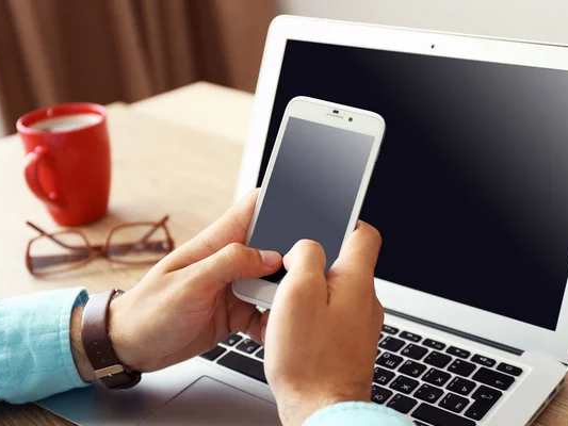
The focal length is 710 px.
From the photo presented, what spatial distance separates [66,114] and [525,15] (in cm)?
133

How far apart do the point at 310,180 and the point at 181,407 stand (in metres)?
0.23

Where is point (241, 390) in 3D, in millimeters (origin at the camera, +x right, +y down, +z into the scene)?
(-39, 161, 649)

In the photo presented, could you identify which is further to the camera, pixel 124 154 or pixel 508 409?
pixel 124 154

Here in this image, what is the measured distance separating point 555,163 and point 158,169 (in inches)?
26.1

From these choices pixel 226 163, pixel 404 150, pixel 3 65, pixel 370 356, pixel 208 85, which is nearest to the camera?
pixel 370 356

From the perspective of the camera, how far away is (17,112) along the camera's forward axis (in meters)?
2.17

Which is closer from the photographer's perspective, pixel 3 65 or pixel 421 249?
pixel 421 249

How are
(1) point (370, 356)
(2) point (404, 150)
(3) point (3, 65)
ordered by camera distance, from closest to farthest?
(1) point (370, 356) < (2) point (404, 150) < (3) point (3, 65)

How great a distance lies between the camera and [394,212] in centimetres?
74

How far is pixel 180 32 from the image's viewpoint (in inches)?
99.8

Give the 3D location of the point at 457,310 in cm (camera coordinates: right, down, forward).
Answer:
(17, 10, 70)

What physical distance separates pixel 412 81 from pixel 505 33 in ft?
4.30

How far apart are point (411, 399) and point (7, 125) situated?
183cm

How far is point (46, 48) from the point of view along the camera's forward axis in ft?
7.01

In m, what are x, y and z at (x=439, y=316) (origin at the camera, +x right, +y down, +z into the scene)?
(0.15, 0.10, 0.70)

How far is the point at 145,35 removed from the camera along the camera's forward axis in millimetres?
2452

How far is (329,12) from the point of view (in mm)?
2308

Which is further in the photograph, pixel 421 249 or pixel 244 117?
pixel 244 117

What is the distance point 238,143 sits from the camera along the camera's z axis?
47.4 inches

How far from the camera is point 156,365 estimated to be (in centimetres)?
65

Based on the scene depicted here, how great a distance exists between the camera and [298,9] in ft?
7.90

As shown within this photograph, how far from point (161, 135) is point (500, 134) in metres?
0.72
